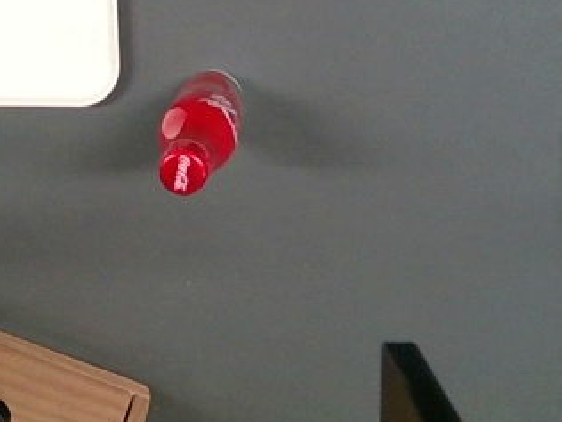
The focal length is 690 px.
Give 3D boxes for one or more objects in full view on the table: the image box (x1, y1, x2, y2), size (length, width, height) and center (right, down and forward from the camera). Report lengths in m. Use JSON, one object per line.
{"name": "red bottle", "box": [158, 71, 242, 196], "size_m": [0.046, 0.042, 0.183], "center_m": [-0.051, -0.065, 0.462]}

